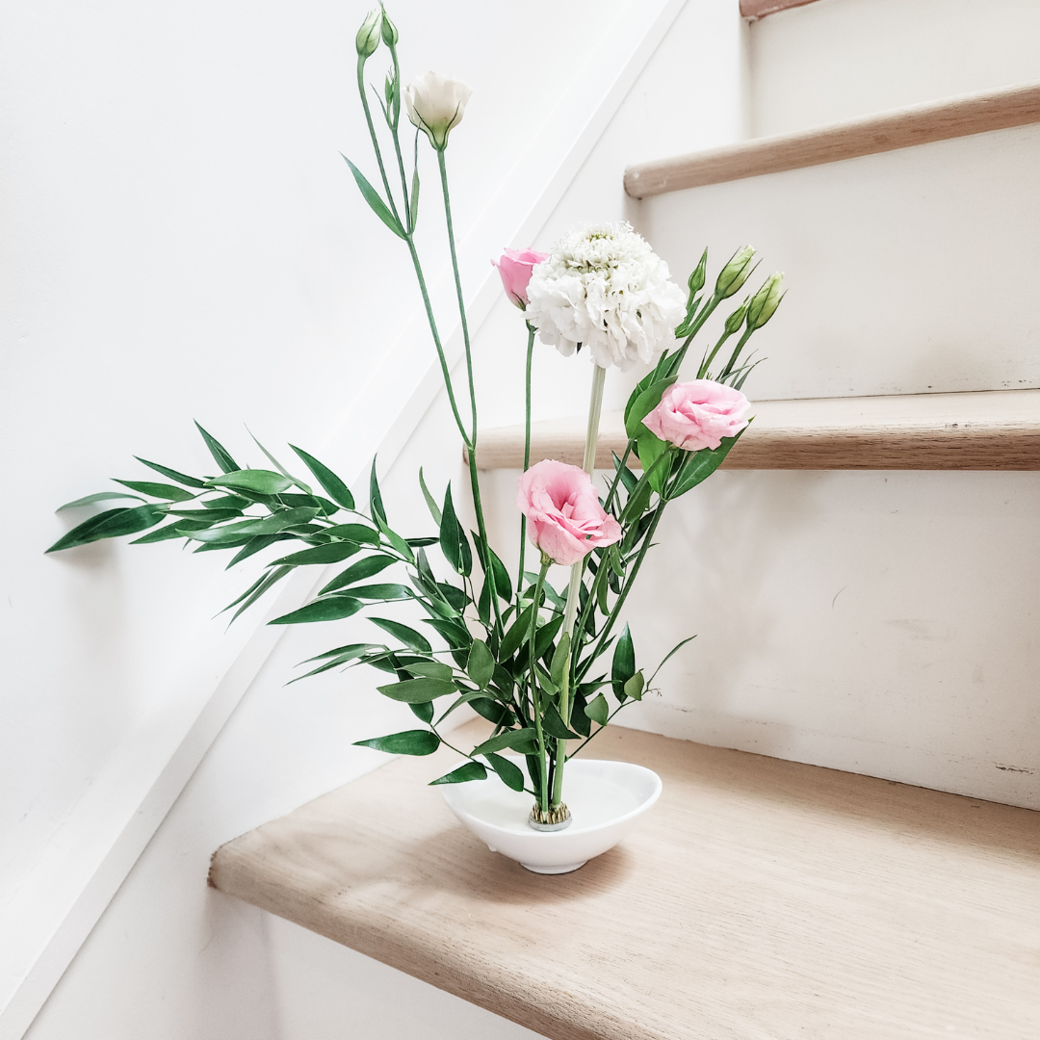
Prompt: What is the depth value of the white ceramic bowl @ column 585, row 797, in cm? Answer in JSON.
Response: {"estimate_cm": 82.6}

